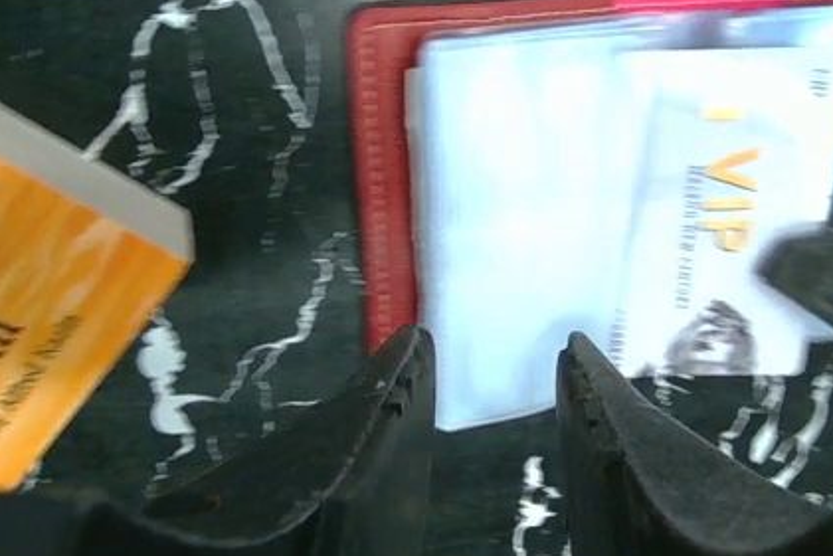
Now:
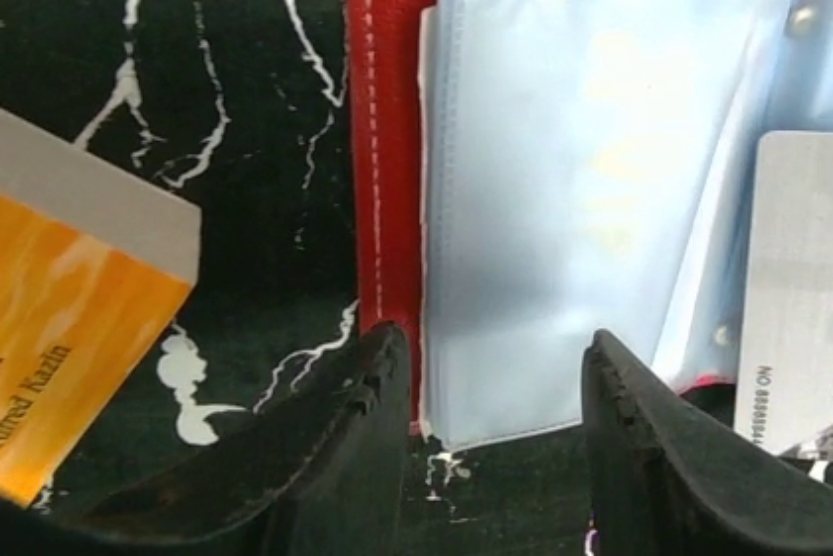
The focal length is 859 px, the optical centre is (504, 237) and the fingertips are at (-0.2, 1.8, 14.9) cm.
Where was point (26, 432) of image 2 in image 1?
[36, 397]
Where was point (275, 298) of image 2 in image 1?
[245, 295]
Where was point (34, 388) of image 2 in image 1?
[46, 355]
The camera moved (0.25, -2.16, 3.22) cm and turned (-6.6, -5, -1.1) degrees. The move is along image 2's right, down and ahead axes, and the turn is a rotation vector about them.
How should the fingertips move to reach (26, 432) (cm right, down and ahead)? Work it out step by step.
In image 1: (36, 397)
Lens distortion: small
Without the rotation = (36, 397) rotated by (6.6, 5, 1.1) degrees = (133, 284)
Parallax in y = 284 - 432 = -148 px
Pixels from centre = 284 - 237 = 47 px
Depth = (focal length * move down - pixels from centre * move ahead) / parallax = (859 * (-2.16) - 47 * 3.22) / (-148) = (-1855.44 - 151.34) / (-148) = -2006.78 / (-148) = 13.6 cm
Right of the camera = (x - centre x) * depth / focal length = (26 - 504) * 13.6 / 859 = -7.6 cm
Down from the camera = (y - centre y) * depth / focal length = (432 - 237) * 13.6 / 859 = 3.1 cm
From the fingertips = (right, down, depth) - fingertips = (-7.6, 3.1, 13.6) - (-0.2, 1.8, 14.9) = (-7.4, 1.3, -1.3) cm
Would closing now pinch that exact spot? no
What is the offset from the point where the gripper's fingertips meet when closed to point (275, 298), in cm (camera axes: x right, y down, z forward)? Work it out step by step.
In image 1: (245, 295)
Lens distortion: small
Without the rotation = (245, 295) rotated by (6.6, 5, 1.1) degrees = (325, 192)
Parallax in y = 192 - 298 = -106 px
Pixels from centre = 192 - 237 = -45 px
Depth = (focal length * move down - pixels from centre * move ahead) / parallax = (859 * (-2.16) - (-45) * 3.22) / (-106) = (-1855.44 - (-144.9)) / (-106) = -1710.54 / (-106) = 16.1 cm
Right of the camera = (x - centre x) * depth / focal length = (275 - 504) * 16.1 / 859 = -4.3 cm
Down from the camera = (y - centre y) * depth / focal length = (298 - 237) * 16.1 / 859 = 1.1 cm
From the fingertips = (right, down, depth) - fingertips = (-4.3, 1.1, 16.1) - (-0.2, 1.8, 14.9) = (-4.1, -0.7, 1.2) cm
Would closing now pinch that exact spot? maybe
